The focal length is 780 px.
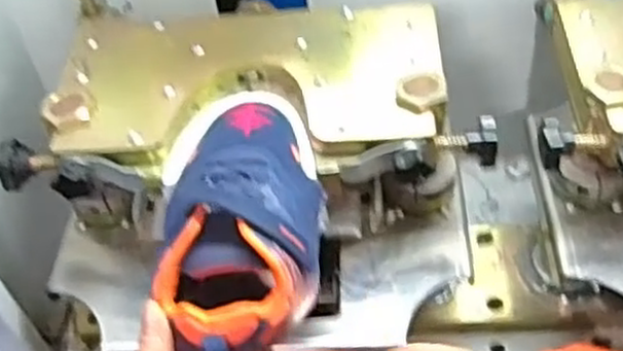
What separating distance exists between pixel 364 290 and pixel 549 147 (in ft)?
0.530

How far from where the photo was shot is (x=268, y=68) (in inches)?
22.83

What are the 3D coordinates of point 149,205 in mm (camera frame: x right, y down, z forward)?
(-125, 23, 604)

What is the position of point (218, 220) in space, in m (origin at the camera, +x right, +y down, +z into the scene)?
(-0.057, 0.028, 0.478)

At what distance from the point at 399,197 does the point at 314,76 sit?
11.3 cm

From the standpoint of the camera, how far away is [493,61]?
2.343ft

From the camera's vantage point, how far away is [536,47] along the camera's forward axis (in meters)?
0.694

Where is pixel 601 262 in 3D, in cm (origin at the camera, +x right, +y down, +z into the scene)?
(20.6, 6.2, 55.2)

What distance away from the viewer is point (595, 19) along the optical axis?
0.583 metres

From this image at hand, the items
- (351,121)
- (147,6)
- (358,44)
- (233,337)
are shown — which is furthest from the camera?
(147,6)

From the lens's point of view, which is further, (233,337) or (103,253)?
(103,253)

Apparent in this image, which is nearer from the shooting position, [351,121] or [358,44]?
[351,121]

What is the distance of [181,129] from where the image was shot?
1.846ft

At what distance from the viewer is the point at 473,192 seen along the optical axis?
79.1 cm

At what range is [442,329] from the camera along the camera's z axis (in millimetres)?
700

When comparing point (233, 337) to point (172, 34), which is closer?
point (233, 337)

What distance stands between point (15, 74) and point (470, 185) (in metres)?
0.448

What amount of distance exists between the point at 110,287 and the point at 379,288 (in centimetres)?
23.0

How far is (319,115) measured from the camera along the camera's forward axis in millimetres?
534

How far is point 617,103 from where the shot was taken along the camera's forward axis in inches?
20.56

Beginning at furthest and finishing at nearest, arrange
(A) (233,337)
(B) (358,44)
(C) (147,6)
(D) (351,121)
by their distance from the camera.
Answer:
(C) (147,6) → (B) (358,44) → (D) (351,121) → (A) (233,337)

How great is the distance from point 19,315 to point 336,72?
30.8cm
